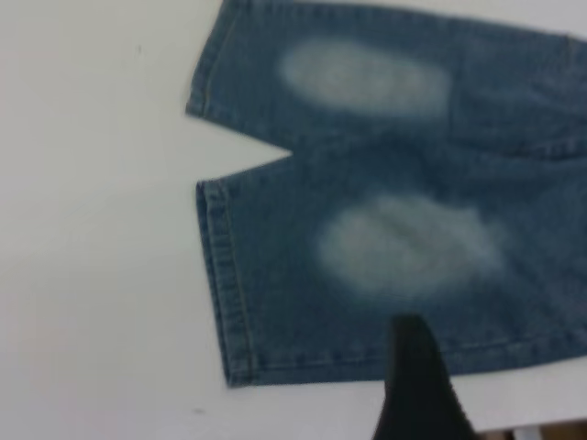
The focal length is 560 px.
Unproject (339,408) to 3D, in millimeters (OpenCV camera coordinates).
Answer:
(28, 126, 391)

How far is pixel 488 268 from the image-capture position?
0.449 metres

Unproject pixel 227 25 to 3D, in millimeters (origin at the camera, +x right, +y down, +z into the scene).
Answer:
(-61, -173, 484)

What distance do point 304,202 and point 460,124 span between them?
0.508 ft

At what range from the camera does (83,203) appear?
1.367 feet

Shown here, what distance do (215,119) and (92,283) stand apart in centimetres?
16.0

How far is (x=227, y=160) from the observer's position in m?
0.445

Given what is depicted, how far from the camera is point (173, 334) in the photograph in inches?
15.47

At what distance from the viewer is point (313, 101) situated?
0.471 meters

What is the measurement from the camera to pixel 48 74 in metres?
0.446

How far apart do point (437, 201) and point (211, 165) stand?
0.184 meters

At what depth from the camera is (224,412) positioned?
14.81 inches

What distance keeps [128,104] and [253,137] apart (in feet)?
0.330

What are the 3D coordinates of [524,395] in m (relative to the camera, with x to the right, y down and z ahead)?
(0.169, 0.128, 0.428)

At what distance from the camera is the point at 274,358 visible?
0.395m

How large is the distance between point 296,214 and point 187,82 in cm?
14.3

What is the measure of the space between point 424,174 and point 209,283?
196 mm

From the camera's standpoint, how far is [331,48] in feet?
1.611
